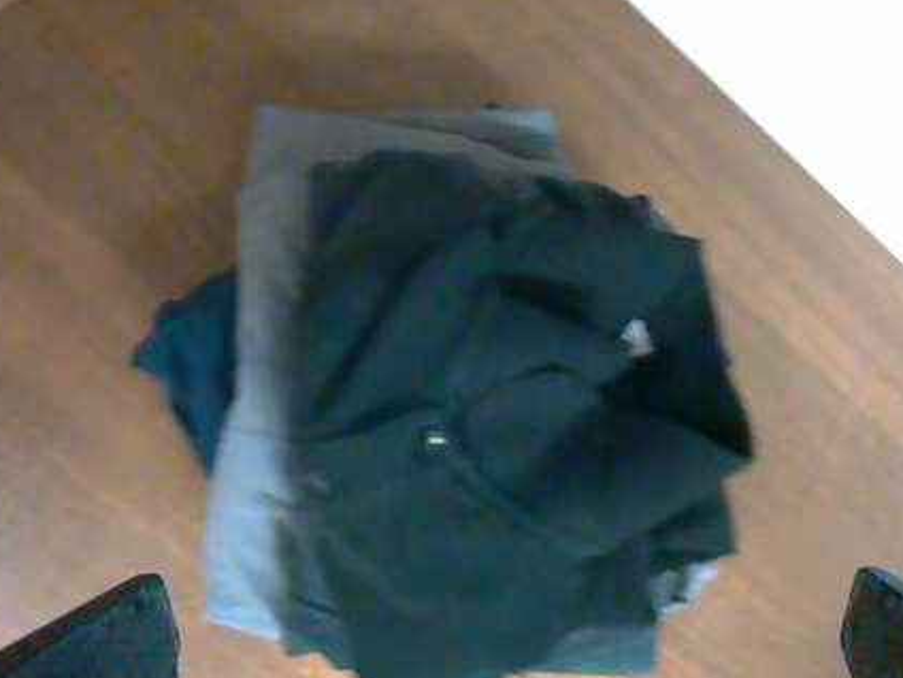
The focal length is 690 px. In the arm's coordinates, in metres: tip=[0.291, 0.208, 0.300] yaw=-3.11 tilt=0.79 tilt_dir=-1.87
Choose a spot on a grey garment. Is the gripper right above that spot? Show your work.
Grey garment: at (269, 600)
Going straight down, the gripper lands at: (359, 578)
Error right in the image ≈ -0.032 m
Error up in the image ≈ -0.010 m
Image right, in the arm's axes = (cos(yaw), sin(yaw)) = (cos(-3.11), sin(-3.11)) = (-1.000, -0.032)
Image up, in the arm's axes = (-sin(yaw), cos(yaw)) = (0.032, -1.000)
Move = error right × image right + error up × image up = -0.032 × (-1.000, -0.032) + (-0.010) × (0.032, -1.000) = (0.032, 0.011) m
Goal = tip + move = (0.291, 0.208) + (0.032, 0.011) = (0.323, 0.219) m
Length of the move = √(0.032² + 0.011²) = 0.034 m
Lined up (within 0.02 m)? 0.034 ≥ 0.02, so no
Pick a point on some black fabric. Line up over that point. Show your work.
Black fabric: at (520, 455)
Going straight down, the gripper lands at: (359, 578)
Error right in the image ≈ 0.063 m
Error up in the image ≈ 0.051 m
Image right, in the arm's axes = (cos(yaw), sin(yaw)) = (cos(-3.11), sin(-3.11)) = (-1.000, -0.032)
Image up, in the arm's axes = (-sin(yaw), cos(yaw)) = (0.032, -1.000)
Move = error right × image right + error up × image up = 0.063 × (-1.000, -0.032) + 0.051 × (0.032, -1.000) = (-0.061, -0.053) m
Goal = tip + move = (0.291, 0.208) + (-0.061, -0.053) = (0.230, 0.155) m
Length of the move = √((-0.061)² + (-0.053)²) = 0.081 m
Lined up before moving (within 0.02 m)? 0.081 ≥ 0.02, so no
